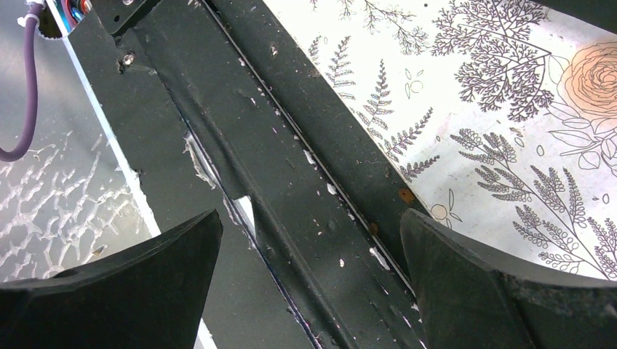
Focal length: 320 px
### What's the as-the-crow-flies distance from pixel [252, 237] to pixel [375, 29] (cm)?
approx 15.2 centimeters

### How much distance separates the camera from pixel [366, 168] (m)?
0.187 meters or so.

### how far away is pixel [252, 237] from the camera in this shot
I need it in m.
That's 0.201 meters.

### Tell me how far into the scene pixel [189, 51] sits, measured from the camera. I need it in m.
0.242 meters, roughly.

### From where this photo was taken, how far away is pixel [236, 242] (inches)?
The depth is 7.9 inches.

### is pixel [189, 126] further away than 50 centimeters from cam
nope

